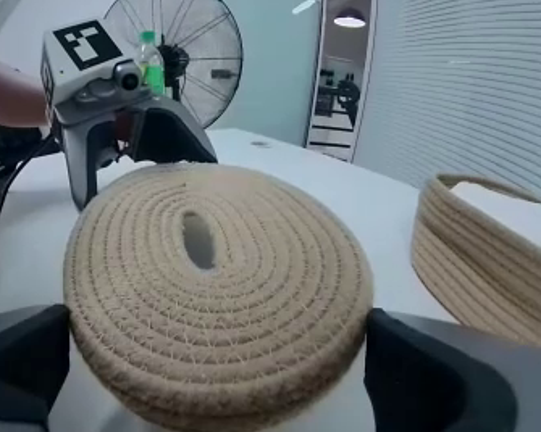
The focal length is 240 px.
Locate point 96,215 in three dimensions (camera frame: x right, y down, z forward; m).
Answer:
(-0.089, 0.001, 0.106)

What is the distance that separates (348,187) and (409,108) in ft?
2.73

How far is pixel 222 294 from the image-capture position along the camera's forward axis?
9.9 cm

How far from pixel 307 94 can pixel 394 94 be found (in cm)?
114.2

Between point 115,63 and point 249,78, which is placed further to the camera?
point 249,78

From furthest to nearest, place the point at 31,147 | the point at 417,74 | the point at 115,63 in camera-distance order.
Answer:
1. the point at 31,147
2. the point at 417,74
3. the point at 115,63

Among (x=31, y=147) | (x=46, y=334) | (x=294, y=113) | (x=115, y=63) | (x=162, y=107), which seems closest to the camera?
(x=46, y=334)

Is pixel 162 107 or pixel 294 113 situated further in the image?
pixel 294 113

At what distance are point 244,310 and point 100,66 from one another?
0.23m

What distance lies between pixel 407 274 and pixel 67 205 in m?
0.39

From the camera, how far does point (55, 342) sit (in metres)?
0.07

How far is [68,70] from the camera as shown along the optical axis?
143 millimetres

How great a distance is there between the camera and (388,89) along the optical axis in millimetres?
1055

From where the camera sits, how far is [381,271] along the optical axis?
0.23 meters

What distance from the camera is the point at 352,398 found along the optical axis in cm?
12.6

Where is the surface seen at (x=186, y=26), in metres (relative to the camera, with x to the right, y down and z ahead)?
(-0.338, -0.845, 0.853)

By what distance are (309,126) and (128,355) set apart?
2.29 m

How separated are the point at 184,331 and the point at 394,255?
0.23 m

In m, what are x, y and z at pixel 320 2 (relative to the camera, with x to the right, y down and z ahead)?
(0.499, -1.728, 1.618)

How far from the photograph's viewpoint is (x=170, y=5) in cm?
78.6

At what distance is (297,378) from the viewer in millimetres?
81

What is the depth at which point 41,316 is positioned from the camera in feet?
0.21

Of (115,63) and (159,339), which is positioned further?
(115,63)
